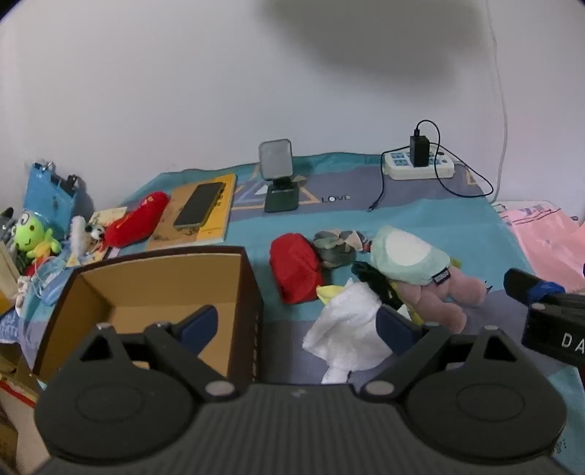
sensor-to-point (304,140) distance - 643 millimeters
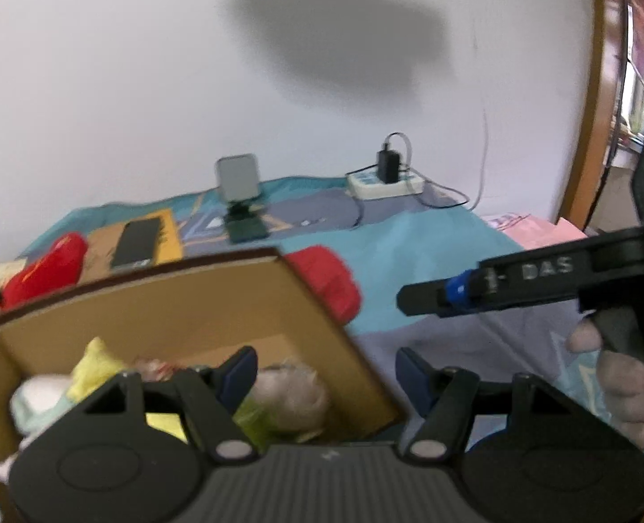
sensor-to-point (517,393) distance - 75 millimeters
